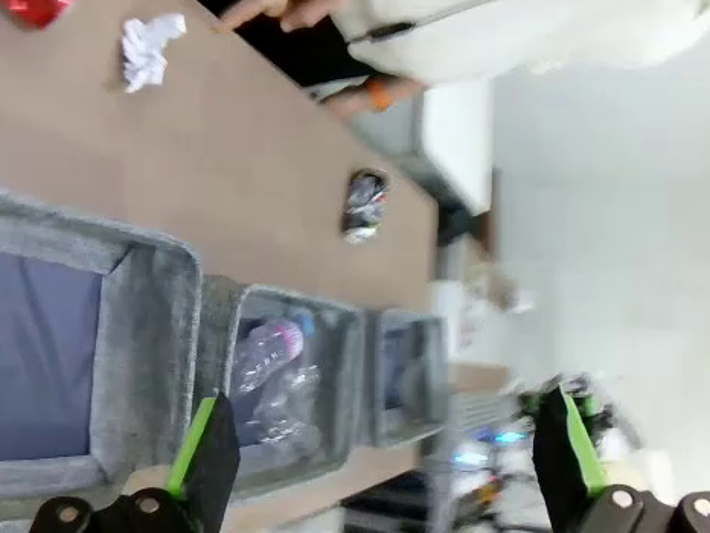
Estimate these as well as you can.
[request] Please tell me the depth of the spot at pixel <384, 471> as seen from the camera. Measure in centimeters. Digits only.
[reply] 101.8
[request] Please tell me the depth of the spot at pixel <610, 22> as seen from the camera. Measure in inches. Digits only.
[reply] 23.3
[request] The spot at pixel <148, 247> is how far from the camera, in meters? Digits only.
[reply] 0.455
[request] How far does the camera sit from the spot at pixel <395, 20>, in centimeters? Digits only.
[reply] 66.0
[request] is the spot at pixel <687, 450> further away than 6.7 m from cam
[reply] Nope.
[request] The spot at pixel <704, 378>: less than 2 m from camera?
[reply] Nope.
